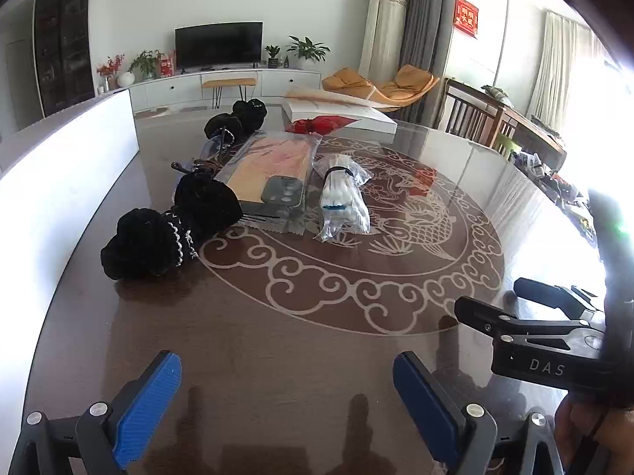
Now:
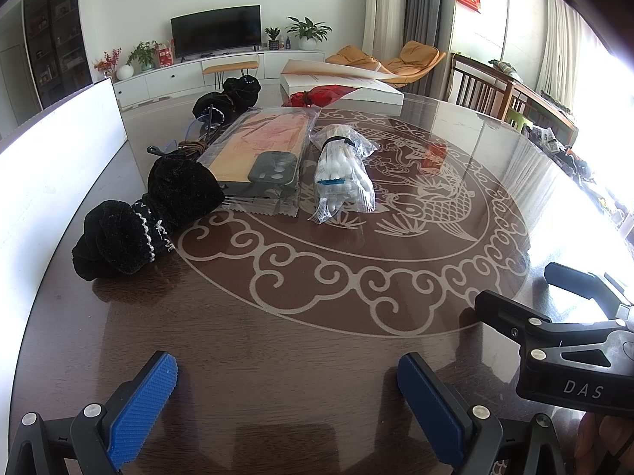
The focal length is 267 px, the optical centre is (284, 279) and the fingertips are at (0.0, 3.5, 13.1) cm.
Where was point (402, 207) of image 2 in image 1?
[391, 230]
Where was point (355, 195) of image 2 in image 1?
[354, 219]
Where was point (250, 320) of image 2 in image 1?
[264, 320]
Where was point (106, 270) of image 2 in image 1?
[133, 270]
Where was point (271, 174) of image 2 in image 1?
[281, 197]
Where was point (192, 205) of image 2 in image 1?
[217, 219]
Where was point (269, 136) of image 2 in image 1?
[277, 161]
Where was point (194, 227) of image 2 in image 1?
[213, 239]
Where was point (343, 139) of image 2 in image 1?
[344, 170]
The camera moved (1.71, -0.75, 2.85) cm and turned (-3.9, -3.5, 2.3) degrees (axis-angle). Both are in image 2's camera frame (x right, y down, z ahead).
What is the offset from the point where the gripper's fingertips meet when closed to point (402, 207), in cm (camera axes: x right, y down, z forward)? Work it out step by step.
Match in image 1: (391, 230)
Lens distortion: too large to triangulate
Estimated depth ≈ 18.4 cm
Right of the camera ≈ 9.1 cm
Down from the camera ≈ -5.5 cm
Offset = (right, down, depth) - fingertips = (9.1, -5.5, 18.4) - (0.0, 3.5, 13.1) = (9.1, -9.0, 5.3) cm
Between the fingers? no
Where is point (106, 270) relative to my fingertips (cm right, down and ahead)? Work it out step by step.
Match in image 1: (133, 270)
Lens distortion: too large to triangulate
Estimated depth ≈ 13.7 cm
Right of the camera ≈ -10.9 cm
Down from the camera ≈ -0.6 cm
Offset = (right, down, depth) - fingertips = (-10.9, -0.6, 13.7) - (0.0, 3.5, 13.1) = (-10.9, -4.1, 0.6) cm
Between the fingers? no
